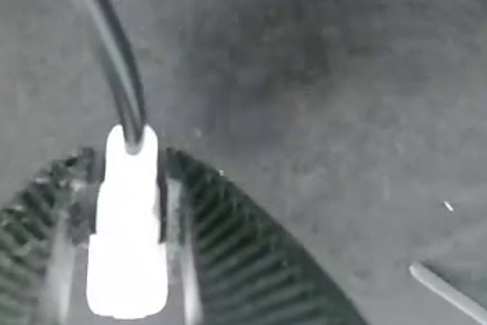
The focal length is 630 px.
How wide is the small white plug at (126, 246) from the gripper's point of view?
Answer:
1.3 cm
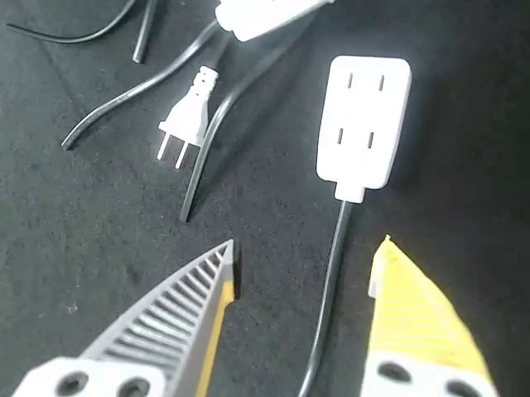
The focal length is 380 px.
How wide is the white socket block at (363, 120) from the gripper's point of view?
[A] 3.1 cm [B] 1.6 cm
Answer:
A
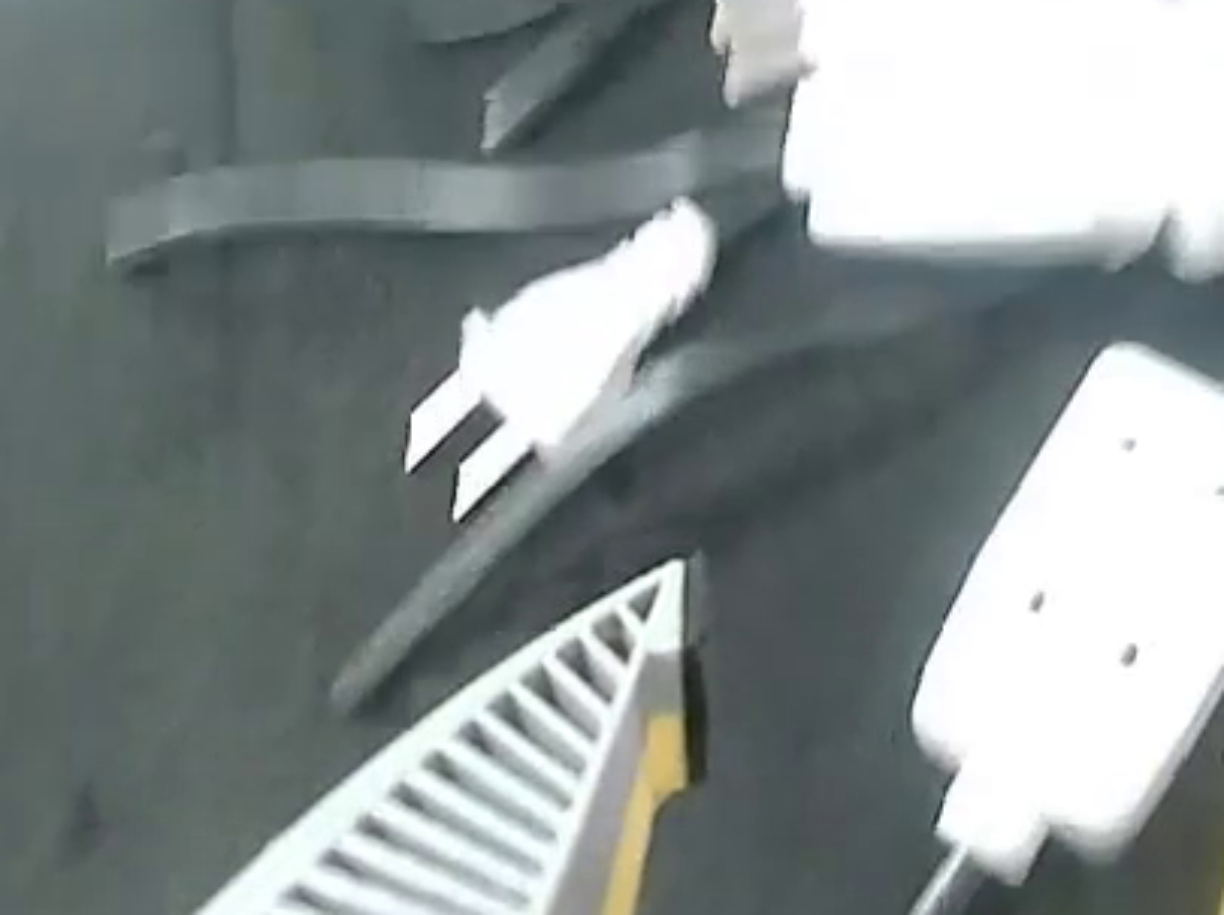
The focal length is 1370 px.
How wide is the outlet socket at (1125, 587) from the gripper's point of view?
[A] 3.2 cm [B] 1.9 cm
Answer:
A
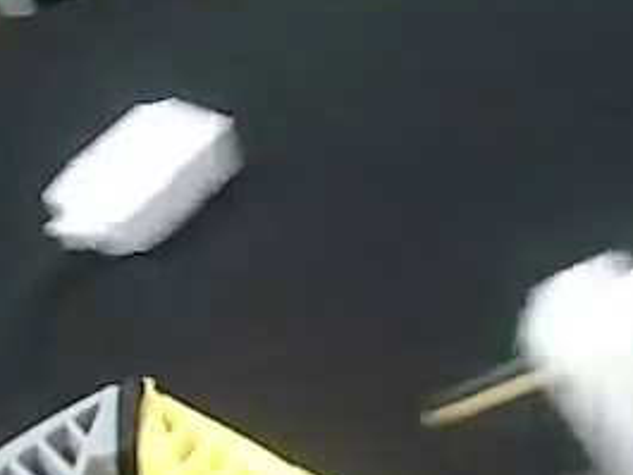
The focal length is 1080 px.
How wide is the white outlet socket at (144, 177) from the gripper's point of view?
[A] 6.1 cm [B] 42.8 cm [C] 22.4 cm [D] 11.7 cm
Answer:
A
